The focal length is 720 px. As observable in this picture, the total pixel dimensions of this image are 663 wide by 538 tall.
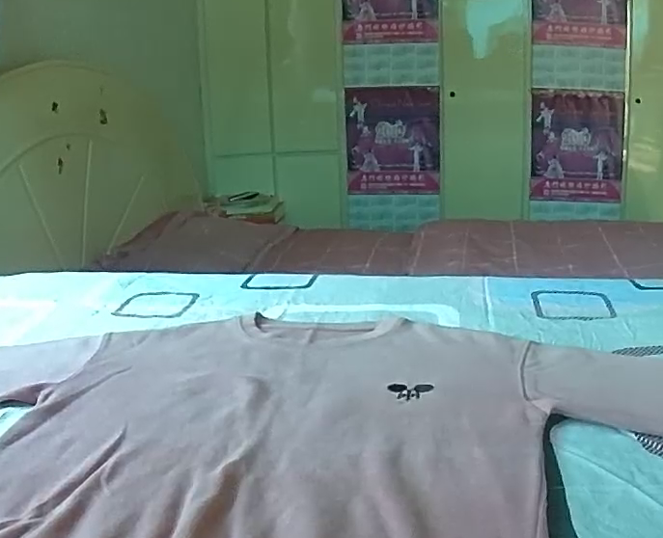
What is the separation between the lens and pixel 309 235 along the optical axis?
2.491 metres

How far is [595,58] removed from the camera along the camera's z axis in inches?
106.14

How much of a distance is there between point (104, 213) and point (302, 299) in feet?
4.511

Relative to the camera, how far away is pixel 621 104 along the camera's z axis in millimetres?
2729

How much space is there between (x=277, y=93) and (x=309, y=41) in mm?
254

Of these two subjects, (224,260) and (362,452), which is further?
(224,260)

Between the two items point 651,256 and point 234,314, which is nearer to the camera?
point 234,314

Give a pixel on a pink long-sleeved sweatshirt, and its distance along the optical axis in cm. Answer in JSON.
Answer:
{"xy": [265, 470], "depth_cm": 56.7}

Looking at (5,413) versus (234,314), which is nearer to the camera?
(5,413)

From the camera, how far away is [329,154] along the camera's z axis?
118.73 inches

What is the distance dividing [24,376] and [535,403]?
1.840 ft

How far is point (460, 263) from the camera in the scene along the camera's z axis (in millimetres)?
1910

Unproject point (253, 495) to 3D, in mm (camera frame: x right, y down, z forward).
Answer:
(-62, 171, 530)

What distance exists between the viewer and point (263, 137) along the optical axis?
3.047 metres

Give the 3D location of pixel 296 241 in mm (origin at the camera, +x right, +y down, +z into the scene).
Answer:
(-119, -95, 2456)

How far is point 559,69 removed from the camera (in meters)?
2.736

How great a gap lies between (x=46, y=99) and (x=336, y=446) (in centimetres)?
156.7

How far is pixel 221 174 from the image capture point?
312.5 centimetres
